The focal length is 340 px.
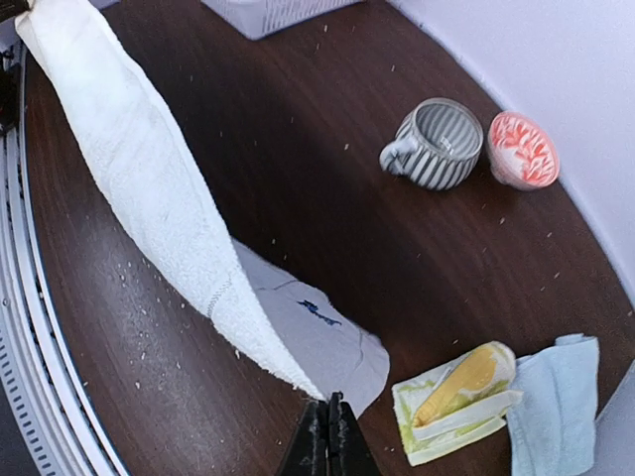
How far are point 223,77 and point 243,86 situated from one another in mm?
37

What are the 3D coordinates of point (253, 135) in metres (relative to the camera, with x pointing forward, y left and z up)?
(0.403, 0.086, 0.126)

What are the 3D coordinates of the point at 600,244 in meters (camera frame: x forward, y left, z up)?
(0.411, -0.446, -0.013)

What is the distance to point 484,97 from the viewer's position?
476 mm

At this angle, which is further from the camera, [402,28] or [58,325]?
[402,28]

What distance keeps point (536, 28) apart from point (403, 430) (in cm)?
56.1

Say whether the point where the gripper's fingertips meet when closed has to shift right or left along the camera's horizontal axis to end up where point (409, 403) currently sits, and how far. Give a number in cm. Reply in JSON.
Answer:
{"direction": "right", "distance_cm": 8.0}

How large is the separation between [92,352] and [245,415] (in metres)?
0.18

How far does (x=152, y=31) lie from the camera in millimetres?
463

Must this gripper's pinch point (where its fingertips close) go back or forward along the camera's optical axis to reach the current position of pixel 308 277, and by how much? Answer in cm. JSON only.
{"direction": "forward", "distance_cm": 25.9}

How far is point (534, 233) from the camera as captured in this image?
1.311ft

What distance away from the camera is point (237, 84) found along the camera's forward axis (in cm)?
43.0

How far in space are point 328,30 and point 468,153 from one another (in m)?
0.32

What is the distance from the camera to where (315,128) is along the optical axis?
415 mm

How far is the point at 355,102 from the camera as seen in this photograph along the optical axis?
17.20 inches

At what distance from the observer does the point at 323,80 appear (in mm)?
446

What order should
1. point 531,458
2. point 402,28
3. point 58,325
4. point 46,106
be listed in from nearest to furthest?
point 531,458 → point 58,325 → point 46,106 → point 402,28

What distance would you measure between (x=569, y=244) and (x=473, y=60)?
0.35 m

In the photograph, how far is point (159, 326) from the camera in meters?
0.32

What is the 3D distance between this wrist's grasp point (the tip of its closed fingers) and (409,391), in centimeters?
23.5

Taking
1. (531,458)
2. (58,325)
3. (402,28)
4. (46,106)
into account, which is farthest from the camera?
(402,28)

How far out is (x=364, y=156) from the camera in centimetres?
40.8

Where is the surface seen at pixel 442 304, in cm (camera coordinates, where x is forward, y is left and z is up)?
(35.4, -13.3, -7.7)

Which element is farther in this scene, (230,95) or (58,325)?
(230,95)

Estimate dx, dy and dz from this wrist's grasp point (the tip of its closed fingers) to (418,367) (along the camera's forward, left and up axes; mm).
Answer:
(236, -100, -84)

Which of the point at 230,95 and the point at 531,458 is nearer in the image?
the point at 531,458
